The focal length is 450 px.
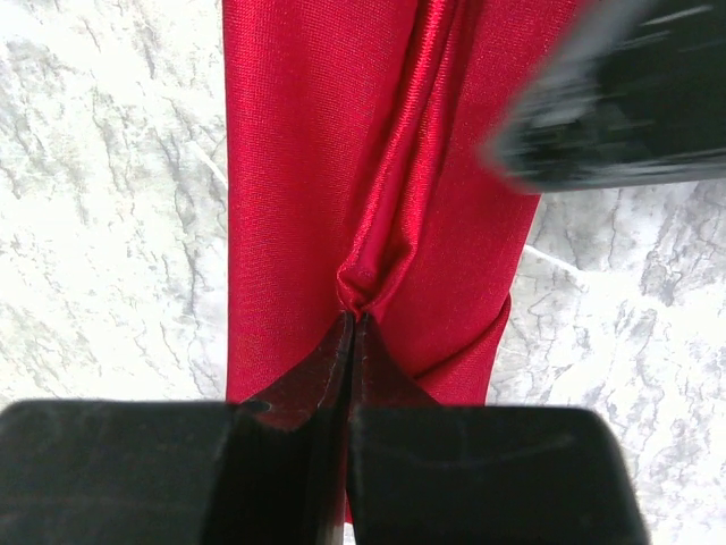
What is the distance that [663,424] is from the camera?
0.610 feet

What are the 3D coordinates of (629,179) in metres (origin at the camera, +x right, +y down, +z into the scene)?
(0.041, -0.014, 0.070)

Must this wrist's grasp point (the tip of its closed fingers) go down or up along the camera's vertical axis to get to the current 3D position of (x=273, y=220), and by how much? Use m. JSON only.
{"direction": "up", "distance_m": 0.033}

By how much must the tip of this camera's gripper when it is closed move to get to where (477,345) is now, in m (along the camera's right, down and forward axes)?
(0.042, 0.008, 0.007)

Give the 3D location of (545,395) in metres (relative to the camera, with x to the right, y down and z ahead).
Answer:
(0.069, 0.050, 0.176)

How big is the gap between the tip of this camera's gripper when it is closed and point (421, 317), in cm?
2.2

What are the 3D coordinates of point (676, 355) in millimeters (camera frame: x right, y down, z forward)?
(117, 33, 170)

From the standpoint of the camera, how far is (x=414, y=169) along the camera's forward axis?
128mm

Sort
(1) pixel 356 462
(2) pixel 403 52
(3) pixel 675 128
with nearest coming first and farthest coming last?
(1) pixel 356 462
(3) pixel 675 128
(2) pixel 403 52

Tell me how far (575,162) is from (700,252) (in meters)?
0.110

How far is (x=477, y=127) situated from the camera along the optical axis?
12.4 centimetres

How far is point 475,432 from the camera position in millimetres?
32

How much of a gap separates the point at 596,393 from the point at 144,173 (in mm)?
181

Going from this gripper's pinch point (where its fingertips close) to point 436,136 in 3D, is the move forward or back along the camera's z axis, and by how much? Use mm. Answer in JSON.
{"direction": "back", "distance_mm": 25}

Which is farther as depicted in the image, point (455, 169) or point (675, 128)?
point (455, 169)

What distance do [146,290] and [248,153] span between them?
0.060 metres

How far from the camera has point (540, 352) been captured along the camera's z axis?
6.54 inches

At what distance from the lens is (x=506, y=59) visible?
119 mm

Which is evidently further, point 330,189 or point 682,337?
point 682,337

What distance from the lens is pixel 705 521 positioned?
218 millimetres

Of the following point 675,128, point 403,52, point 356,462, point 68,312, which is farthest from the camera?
point 68,312

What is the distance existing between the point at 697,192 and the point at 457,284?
0.081 metres

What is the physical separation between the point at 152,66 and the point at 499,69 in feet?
0.305

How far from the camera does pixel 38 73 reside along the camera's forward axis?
0.385ft

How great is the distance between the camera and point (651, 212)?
14.2cm
